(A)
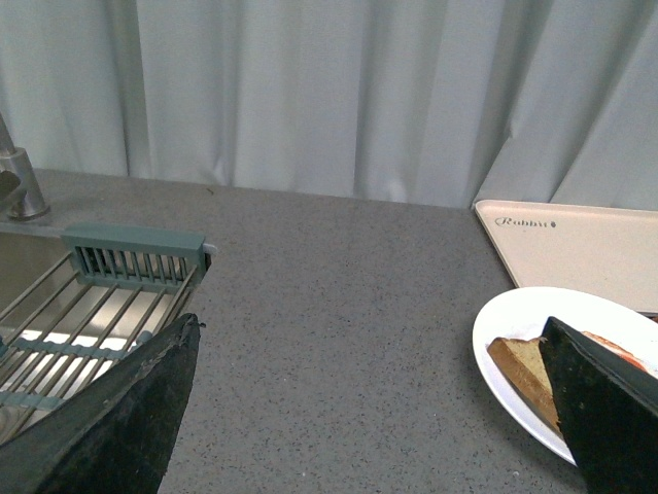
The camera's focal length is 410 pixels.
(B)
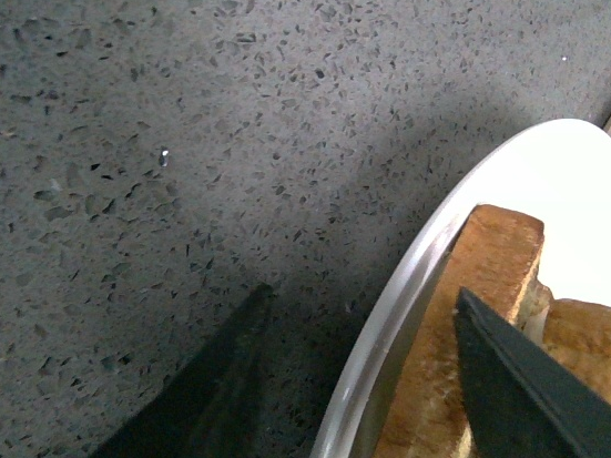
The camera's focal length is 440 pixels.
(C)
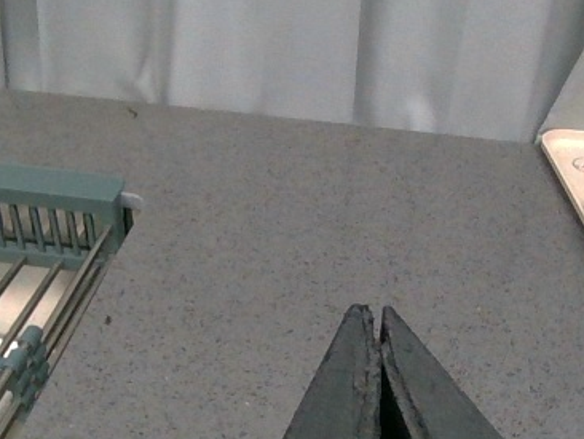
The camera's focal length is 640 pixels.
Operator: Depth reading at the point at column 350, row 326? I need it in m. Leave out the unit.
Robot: 0.092
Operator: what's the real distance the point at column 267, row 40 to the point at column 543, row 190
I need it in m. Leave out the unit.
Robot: 0.315
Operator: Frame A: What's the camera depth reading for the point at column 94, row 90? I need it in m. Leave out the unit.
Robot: 0.636
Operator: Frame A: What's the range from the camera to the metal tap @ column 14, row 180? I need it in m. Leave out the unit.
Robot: 0.564
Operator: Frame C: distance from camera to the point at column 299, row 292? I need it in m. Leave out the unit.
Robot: 0.468
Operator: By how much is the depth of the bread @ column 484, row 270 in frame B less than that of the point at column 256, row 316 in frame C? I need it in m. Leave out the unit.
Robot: 0.338
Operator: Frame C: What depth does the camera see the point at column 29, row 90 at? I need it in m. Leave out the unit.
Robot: 0.742
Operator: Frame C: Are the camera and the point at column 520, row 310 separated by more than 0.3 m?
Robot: Yes.
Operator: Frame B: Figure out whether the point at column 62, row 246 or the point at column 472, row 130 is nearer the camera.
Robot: point at column 62, row 246
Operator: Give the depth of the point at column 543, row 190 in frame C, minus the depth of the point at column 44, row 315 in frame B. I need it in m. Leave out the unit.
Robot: 0.533
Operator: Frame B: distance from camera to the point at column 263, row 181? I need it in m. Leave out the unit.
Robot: 0.101
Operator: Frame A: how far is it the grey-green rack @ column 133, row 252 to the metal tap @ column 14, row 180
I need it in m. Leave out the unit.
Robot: 0.212
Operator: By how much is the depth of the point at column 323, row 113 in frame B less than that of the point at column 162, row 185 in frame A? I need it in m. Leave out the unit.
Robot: 0.605
